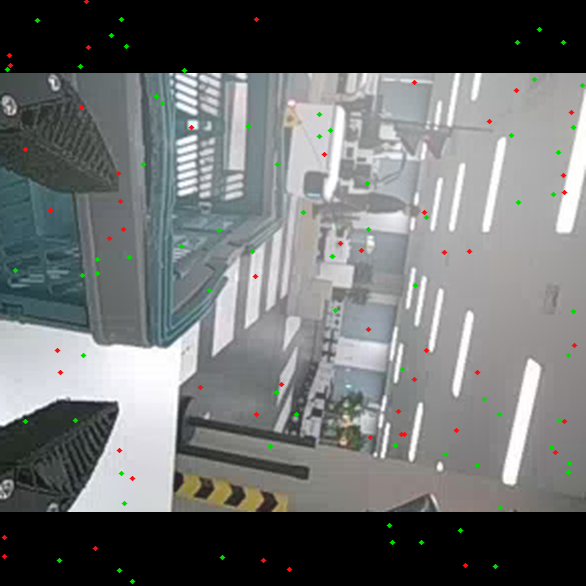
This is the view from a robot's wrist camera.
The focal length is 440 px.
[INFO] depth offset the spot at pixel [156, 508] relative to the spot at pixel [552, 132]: -380 cm
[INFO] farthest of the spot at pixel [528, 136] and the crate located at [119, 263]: the spot at pixel [528, 136]
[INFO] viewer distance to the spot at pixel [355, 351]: 1137 cm
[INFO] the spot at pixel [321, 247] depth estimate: 942 cm
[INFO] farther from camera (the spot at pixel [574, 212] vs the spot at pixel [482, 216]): the spot at pixel [482, 216]
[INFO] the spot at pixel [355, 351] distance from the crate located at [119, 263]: 1140 cm
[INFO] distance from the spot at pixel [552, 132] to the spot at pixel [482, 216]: 215 cm
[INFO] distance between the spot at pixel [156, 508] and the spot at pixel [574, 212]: 409 cm
